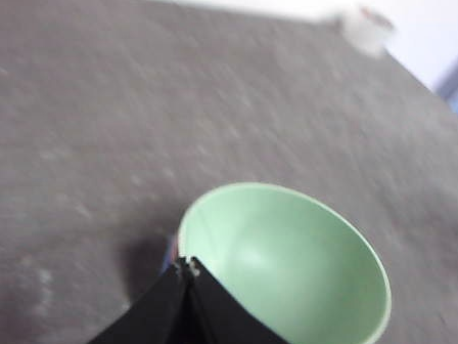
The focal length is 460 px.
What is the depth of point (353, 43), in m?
1.04
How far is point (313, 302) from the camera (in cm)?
37.3
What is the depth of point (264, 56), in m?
0.83
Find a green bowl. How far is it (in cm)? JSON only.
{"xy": [286, 255], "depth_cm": 39.6}
